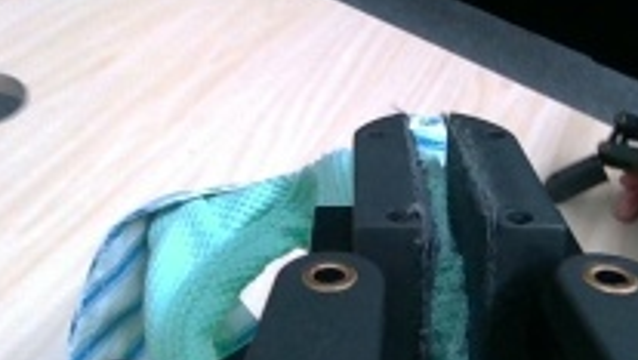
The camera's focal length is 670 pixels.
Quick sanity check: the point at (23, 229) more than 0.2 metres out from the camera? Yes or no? yes
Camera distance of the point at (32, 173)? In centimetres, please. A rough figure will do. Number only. 39
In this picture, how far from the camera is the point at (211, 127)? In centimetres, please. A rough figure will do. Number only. 44
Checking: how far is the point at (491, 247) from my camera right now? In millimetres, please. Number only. 80
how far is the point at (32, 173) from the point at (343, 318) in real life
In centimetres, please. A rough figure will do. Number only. 37
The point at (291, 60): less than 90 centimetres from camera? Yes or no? yes
